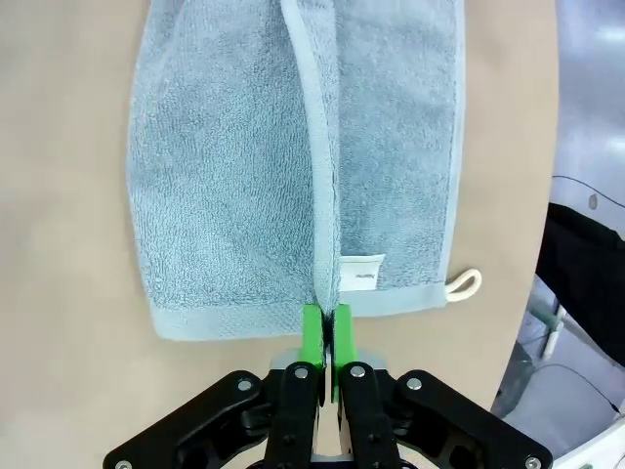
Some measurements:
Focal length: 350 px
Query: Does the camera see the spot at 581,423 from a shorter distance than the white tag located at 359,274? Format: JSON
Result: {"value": false}
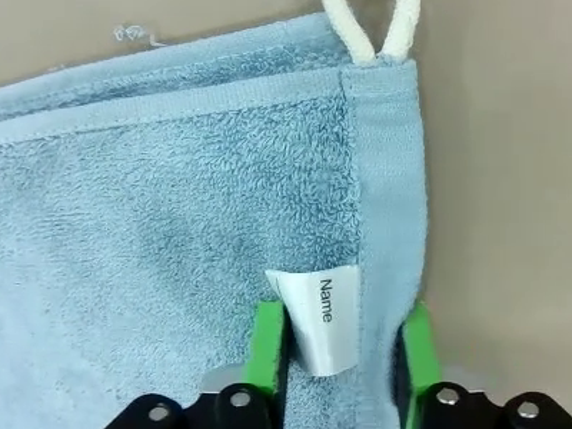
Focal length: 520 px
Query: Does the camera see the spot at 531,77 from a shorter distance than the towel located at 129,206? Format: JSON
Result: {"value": true}
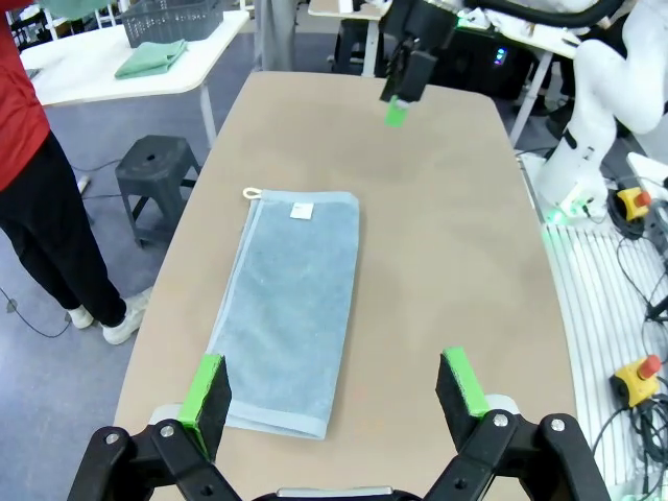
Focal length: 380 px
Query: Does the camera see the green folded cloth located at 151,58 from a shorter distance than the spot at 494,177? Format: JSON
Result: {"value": false}
